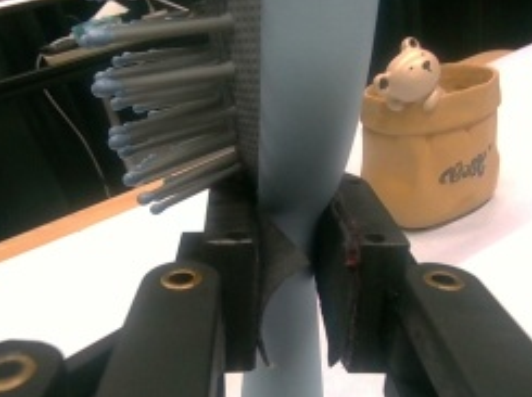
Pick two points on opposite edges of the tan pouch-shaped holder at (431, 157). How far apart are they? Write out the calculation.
Physical size ≈ 7.4 cm
Opposite edges: (363, 145), (496, 145)
Size in pixels = 496 - 363 = 133 px
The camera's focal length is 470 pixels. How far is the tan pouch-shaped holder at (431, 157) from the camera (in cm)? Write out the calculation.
Distance from the camera = focal length × physical size / size in pixels = 470 × 7.4 / 133 = 26.2 cm
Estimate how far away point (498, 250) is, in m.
0.252
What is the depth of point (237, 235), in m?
0.083
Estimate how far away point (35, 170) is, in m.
1.443
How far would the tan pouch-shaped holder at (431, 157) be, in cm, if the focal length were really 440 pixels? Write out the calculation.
Distance from the camera = focal length × physical size / size in pixels = 440 × 7.4 / 133 = 24.5 cm
